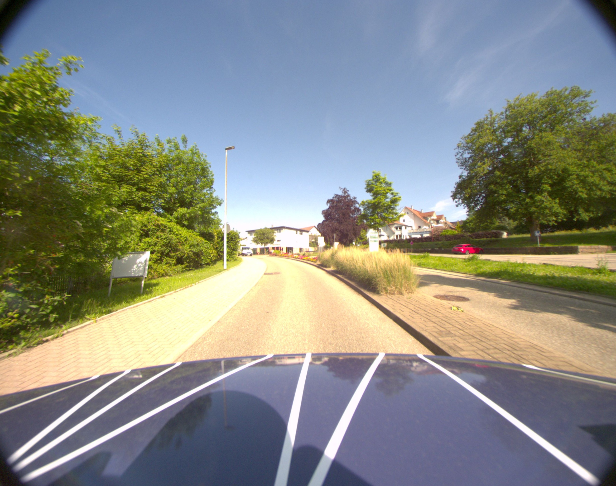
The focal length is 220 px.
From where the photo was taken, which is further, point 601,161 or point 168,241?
point 601,161

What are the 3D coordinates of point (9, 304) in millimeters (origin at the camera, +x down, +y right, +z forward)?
(865, -4416, 3189)

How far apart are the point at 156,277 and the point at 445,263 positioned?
14827 mm

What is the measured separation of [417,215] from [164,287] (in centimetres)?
8079

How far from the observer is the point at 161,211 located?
1433 cm

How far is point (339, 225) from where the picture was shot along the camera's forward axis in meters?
58.6

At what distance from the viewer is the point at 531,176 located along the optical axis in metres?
24.3

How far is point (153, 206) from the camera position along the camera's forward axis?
426 inches

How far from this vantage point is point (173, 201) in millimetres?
13010

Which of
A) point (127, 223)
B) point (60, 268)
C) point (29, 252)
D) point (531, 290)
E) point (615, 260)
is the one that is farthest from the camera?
point (615, 260)

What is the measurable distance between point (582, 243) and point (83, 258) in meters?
40.8

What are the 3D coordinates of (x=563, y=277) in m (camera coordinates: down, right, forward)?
(1.11, 8.87, 7.55)

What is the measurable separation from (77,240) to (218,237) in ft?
47.6

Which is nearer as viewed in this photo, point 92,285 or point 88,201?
point 88,201

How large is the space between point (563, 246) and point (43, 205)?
1457 inches

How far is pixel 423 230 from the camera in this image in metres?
60.6

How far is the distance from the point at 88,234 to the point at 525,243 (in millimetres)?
41483

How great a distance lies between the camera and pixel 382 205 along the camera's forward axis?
26276 mm

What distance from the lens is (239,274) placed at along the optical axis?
12.1m

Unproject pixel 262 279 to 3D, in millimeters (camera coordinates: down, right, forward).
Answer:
(1734, -2374, 10866)

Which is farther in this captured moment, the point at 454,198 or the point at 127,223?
the point at 454,198

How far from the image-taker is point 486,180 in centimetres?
3082

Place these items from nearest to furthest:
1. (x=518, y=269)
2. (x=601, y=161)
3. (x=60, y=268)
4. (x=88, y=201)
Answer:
(x=60, y=268) < (x=88, y=201) < (x=518, y=269) < (x=601, y=161)
